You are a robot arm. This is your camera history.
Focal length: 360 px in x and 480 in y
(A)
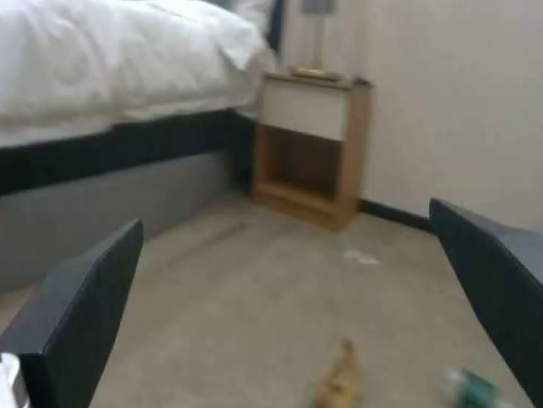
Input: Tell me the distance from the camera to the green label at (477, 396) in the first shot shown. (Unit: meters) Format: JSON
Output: {"value_m": 0.686}
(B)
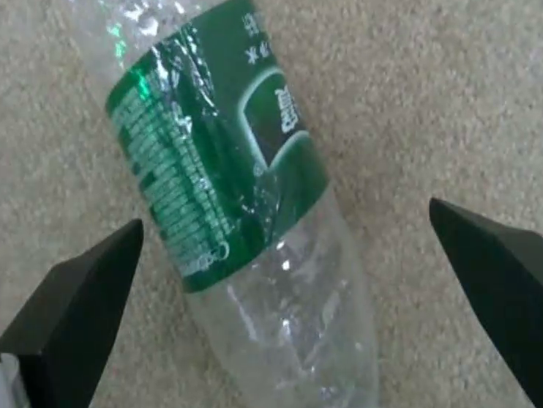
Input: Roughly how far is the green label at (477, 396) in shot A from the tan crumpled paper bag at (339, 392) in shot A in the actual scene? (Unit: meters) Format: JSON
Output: {"value_m": 0.260}
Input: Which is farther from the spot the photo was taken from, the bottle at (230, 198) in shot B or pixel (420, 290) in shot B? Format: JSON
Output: {"value": "pixel (420, 290) in shot B"}
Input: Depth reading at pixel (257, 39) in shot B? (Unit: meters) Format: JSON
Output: {"value_m": 0.117}
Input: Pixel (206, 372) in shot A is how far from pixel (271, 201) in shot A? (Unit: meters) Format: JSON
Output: {"value_m": 0.925}
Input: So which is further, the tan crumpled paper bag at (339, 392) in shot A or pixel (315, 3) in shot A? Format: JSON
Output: {"value": "pixel (315, 3) in shot A"}
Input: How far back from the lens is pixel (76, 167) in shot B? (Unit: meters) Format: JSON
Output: {"value_m": 0.151}
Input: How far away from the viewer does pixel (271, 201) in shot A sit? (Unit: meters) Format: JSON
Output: {"value_m": 1.594}
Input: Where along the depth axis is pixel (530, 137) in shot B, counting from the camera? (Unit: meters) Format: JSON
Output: {"value_m": 0.164}
